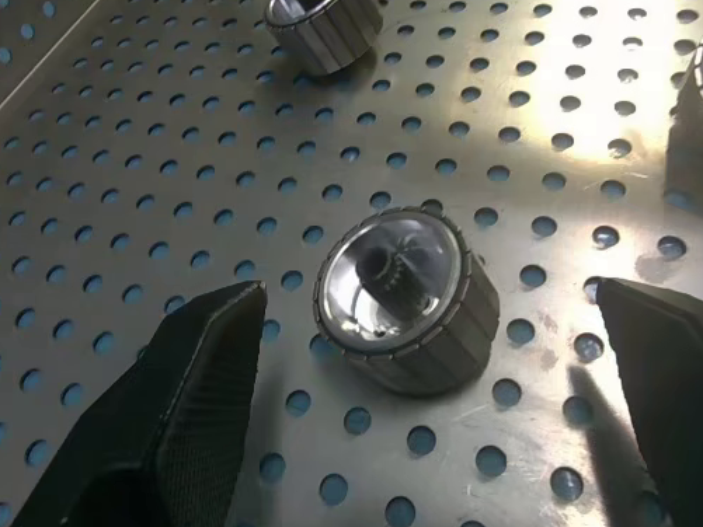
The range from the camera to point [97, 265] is 0.165 meters.
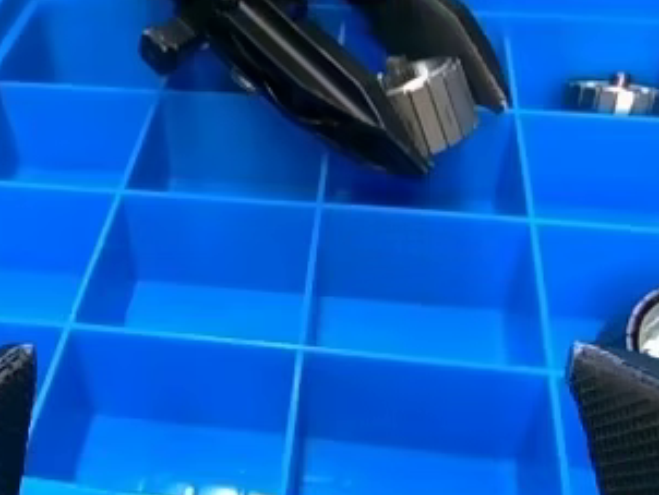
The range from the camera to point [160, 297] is 0.242 meters.
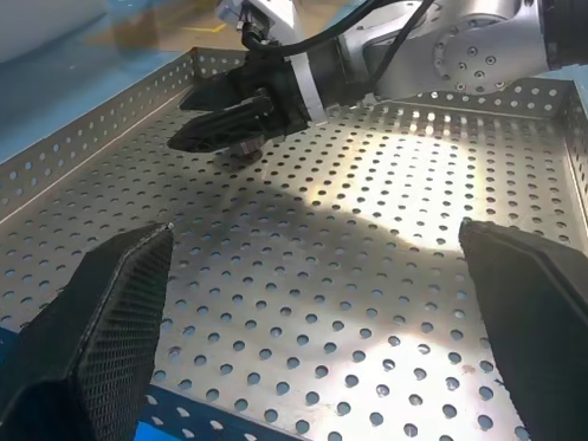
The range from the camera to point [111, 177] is 0.368 meters.
